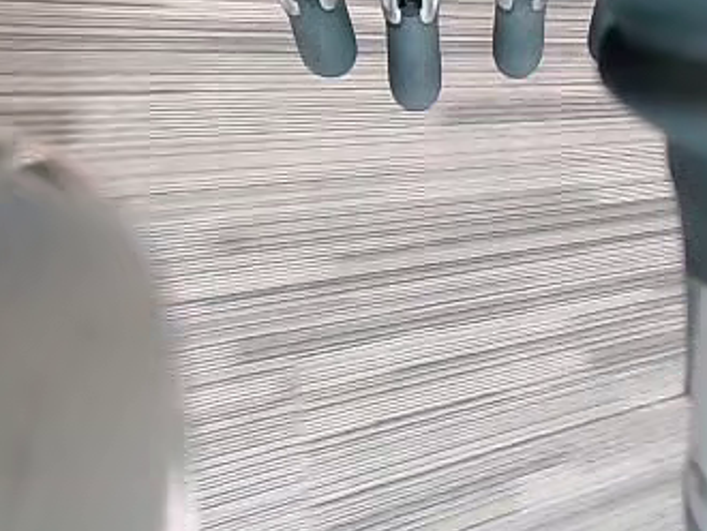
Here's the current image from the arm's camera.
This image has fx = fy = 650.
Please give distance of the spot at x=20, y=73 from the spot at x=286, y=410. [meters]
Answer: 0.322 m
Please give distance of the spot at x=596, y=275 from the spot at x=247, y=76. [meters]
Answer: 0.415 m
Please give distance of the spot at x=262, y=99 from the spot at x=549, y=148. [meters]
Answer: 0.304 m
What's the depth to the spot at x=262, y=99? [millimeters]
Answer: 541 mm
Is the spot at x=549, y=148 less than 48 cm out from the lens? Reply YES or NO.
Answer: NO
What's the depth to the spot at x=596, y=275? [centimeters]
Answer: 67.8 cm
